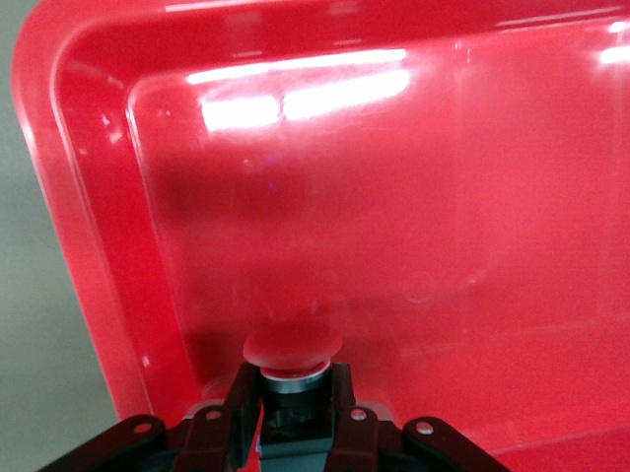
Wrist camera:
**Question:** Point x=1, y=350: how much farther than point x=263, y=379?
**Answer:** 0.027 m.

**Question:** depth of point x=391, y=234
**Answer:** 0.174 m.

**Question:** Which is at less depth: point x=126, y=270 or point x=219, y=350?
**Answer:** Point x=126, y=270.

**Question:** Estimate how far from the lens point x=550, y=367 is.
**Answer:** 0.200 m.

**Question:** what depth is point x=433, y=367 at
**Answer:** 0.194 m.

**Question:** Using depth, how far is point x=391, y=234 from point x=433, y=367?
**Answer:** 0.075 m.

